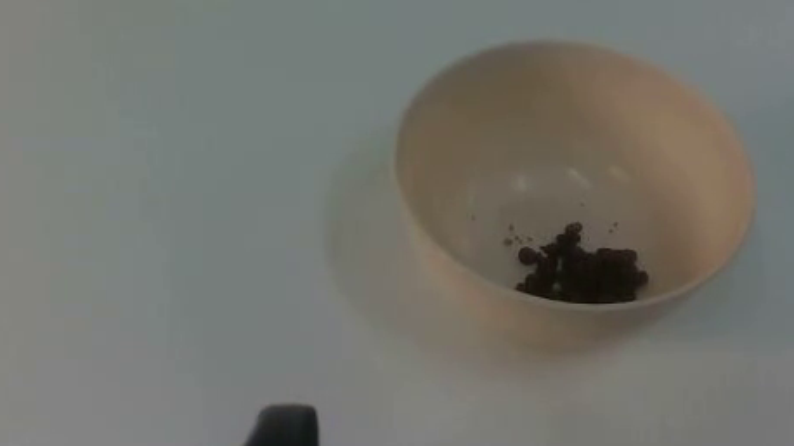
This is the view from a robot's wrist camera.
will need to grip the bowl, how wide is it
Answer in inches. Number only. 5.7
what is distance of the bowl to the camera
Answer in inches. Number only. 19.5
